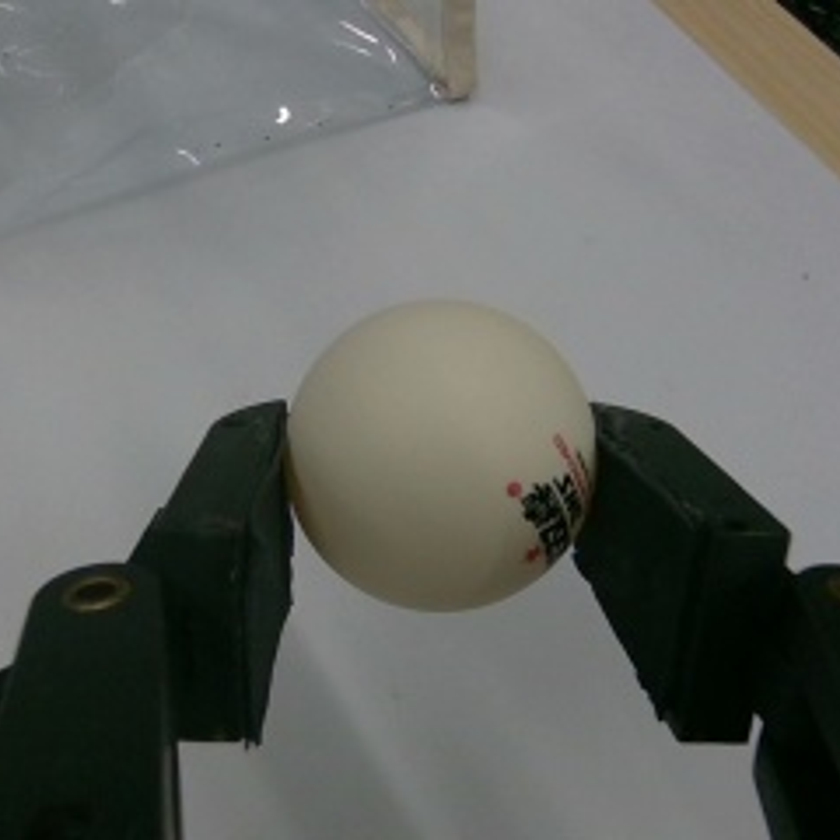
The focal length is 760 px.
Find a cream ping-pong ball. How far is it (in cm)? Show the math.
Position in the image: (439, 425)
Edge pixels: (441, 302), (441, 610)
Apparent span = 610 - 302 = 308 px
Physical span ≈ 3.4 cm
Distance from the camera = focal length × physical span / apparent span = 760 × 3.4 / 308 = 8.4 cm
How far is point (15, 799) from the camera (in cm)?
4.7
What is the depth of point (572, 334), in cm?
21.5
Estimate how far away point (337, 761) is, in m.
0.154
